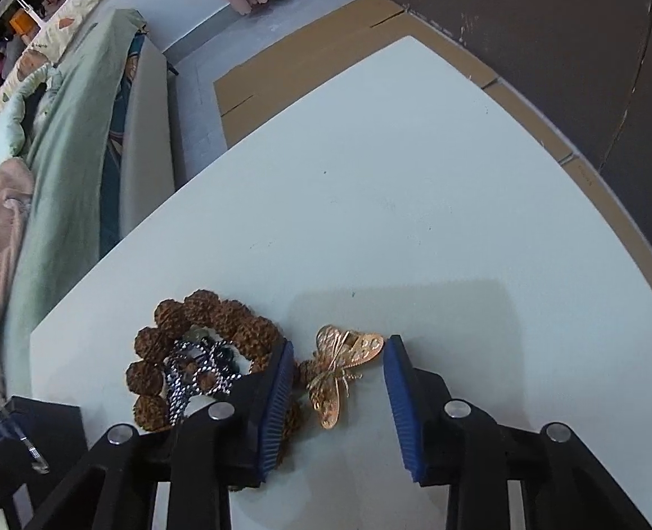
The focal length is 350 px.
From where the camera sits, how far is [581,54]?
0.362 metres

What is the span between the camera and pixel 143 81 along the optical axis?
883 mm

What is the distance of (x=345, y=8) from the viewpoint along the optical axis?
981mm

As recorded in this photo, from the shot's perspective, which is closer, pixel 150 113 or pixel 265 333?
pixel 265 333

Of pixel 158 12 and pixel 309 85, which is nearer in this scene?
pixel 309 85

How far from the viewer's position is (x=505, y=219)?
0.407 ft

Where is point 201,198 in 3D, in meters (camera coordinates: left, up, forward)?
(0.078, 0.041, 0.203)

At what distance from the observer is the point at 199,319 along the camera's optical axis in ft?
0.500

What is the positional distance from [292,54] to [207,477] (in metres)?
1.180

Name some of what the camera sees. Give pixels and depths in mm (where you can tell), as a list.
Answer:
- gold butterfly brooch [337,372]: 131 mm
- bead bracelet [180,316]

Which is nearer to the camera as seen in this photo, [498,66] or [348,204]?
[348,204]

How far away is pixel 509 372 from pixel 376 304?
5.9 centimetres

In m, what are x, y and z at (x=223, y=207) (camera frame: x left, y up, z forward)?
(0.060, 0.033, 0.192)

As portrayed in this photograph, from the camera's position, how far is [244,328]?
0.140 metres

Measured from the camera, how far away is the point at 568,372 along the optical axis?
0.316 ft

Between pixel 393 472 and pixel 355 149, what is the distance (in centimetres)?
14.7

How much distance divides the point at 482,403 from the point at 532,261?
56 mm

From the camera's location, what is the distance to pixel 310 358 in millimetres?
141
